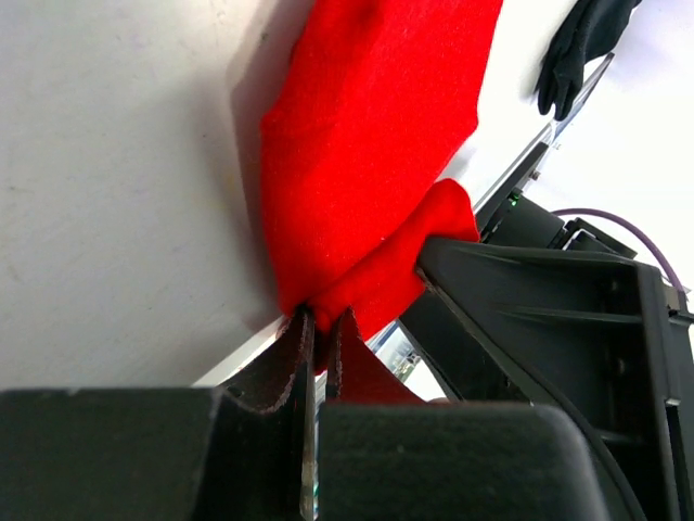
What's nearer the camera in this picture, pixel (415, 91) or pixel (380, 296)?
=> Pixel (415, 91)
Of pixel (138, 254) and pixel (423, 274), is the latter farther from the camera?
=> Yes
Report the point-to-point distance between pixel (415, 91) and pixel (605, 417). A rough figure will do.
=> 0.12 m
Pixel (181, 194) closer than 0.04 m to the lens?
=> No
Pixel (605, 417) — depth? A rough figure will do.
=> 0.14 m
